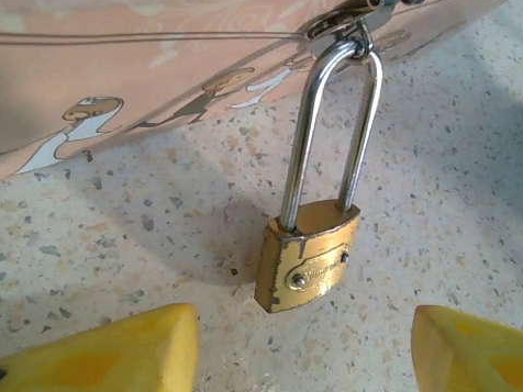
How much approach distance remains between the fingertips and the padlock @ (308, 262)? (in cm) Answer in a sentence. The forward offset of the padlock @ (308, 262) from the gripper's fingertips along the gripper's pointing direction is 2 centimeters.
